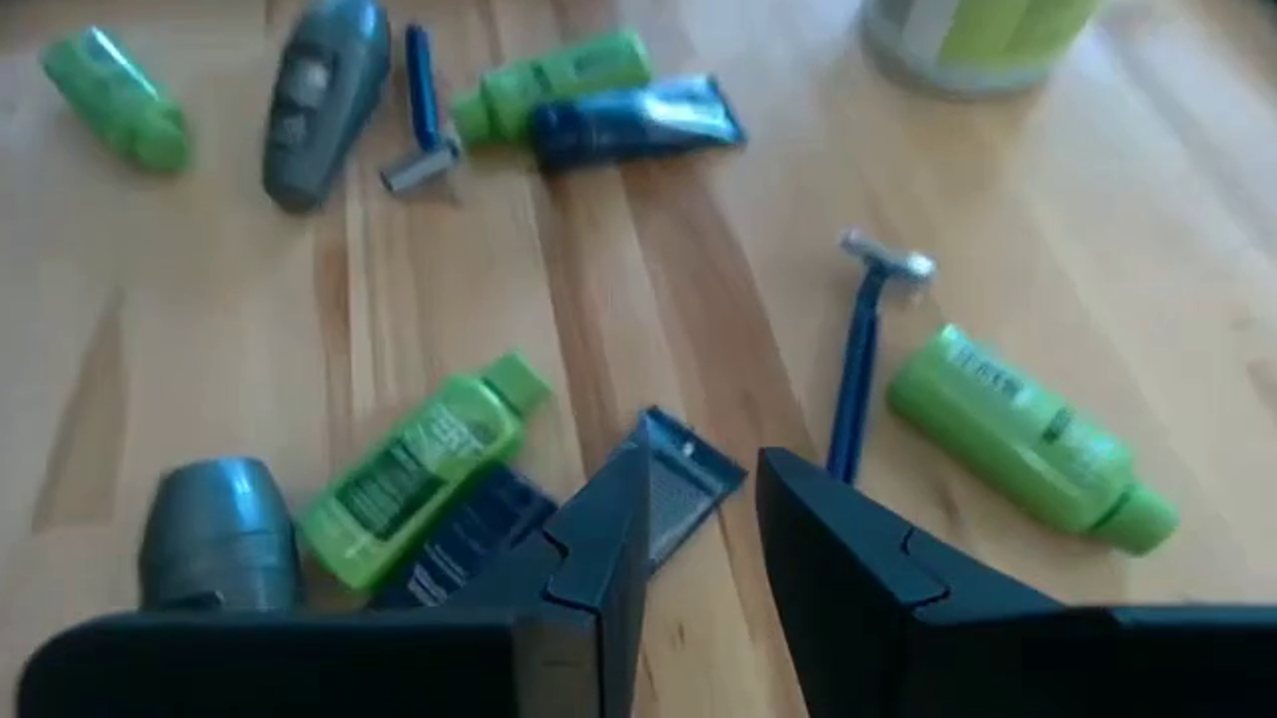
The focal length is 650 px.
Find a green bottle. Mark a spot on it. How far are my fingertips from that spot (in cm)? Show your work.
Where the fingertips would meet: pixel (714, 467), depth ≈ 10.9 cm
Green bottle: pixel (1000, 421), depth ≈ 22.3 cm
Forward = object depth - fingertip depth = 22.3 - 10.9 = 11.4 cm
Right of the fingertips ≈ 11.1 cm
Down from the fingertips ≈ 0.4 cm
Distance = √(forward² + right² + down²) = √(11.4² + 11.1² + 0.4²) = 15.9 cm
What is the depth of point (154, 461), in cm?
25.1
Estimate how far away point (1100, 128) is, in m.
0.310
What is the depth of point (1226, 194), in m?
0.291
